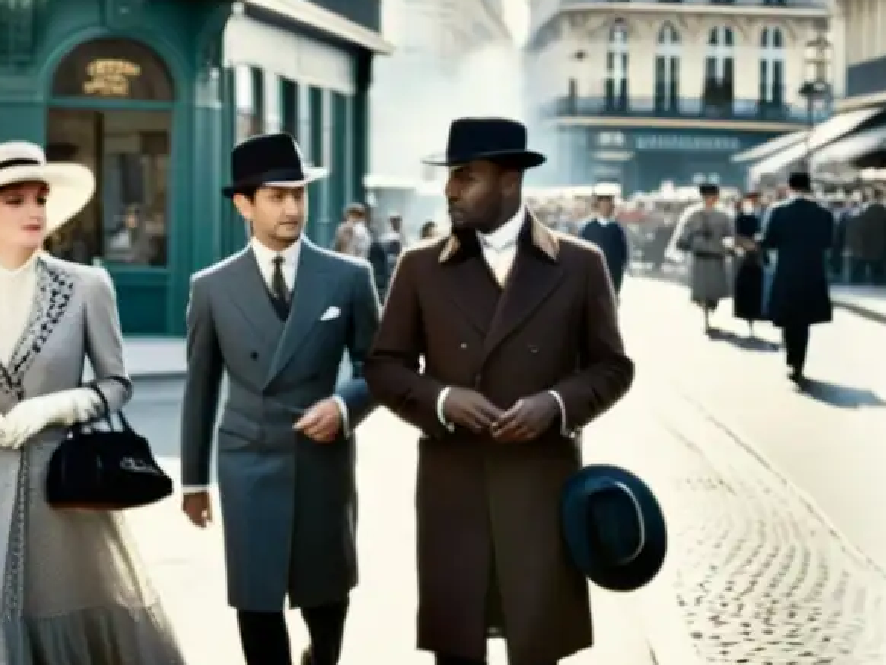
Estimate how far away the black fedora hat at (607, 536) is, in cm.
538.3
